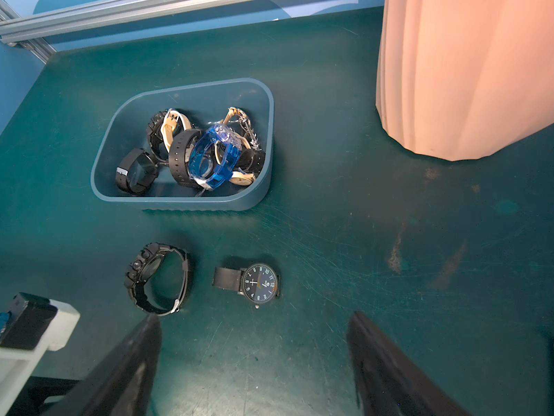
Operator: To get to the round-faced watch seen at (x=253, y=282) in this view, which way must the chunky watch seen at (x=148, y=262) slide, left or right?
Robot: right
Operator: Assess: does a 40 cm forward motion of the gripper leave the fingertips short of the chunky watch seen at (x=148, y=262)? (yes/no)
Robot: no
